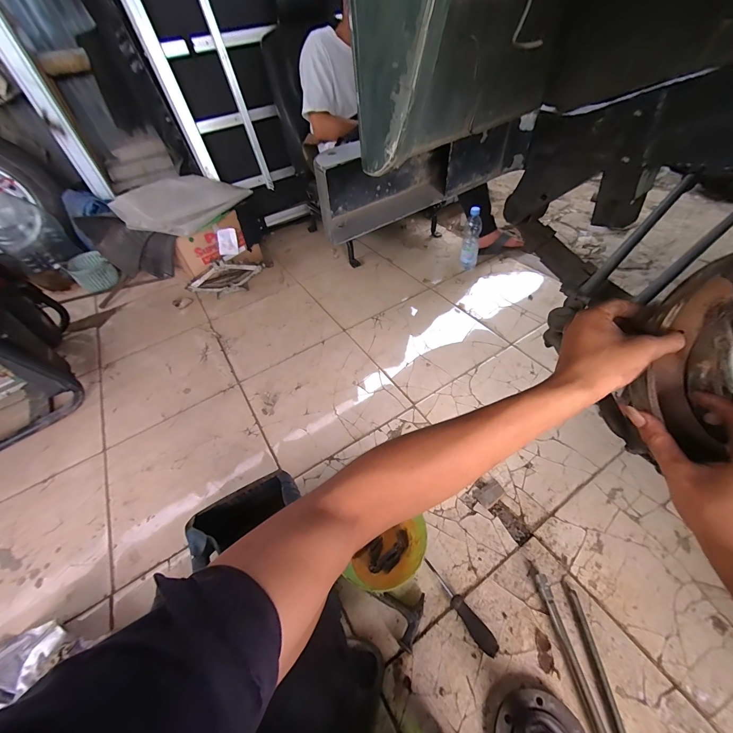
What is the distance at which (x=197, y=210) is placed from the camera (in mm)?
1086

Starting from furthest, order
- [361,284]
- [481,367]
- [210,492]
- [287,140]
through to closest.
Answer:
[287,140] > [361,284] > [481,367] > [210,492]

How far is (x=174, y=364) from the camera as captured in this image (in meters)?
1.06

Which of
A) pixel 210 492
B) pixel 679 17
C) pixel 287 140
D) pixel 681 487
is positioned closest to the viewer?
pixel 681 487

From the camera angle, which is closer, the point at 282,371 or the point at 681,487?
the point at 681,487

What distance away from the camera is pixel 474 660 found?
1.739ft

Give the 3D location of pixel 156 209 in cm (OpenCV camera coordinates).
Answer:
(-78.5, -58.7, 117.0)

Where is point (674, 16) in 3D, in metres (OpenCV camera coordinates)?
(0.371, -0.422, 0.377)

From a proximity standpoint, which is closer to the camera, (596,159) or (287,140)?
(596,159)

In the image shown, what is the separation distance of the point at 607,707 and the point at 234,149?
2066mm

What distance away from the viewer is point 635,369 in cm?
28.5

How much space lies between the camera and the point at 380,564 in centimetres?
63.5

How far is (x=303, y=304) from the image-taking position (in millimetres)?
1232

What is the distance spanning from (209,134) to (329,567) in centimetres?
176.0

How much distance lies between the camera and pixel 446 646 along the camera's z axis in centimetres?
54.7

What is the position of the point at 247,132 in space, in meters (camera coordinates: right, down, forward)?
(-0.554, -1.092, 1.461)

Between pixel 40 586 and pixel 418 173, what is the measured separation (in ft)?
3.72

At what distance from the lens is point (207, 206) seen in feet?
3.66

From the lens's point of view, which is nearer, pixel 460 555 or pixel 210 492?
pixel 460 555

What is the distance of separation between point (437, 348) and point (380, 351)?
18.6 cm

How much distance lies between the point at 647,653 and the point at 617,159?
2.624 feet

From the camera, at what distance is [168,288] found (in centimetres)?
129.7

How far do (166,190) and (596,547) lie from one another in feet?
5.46
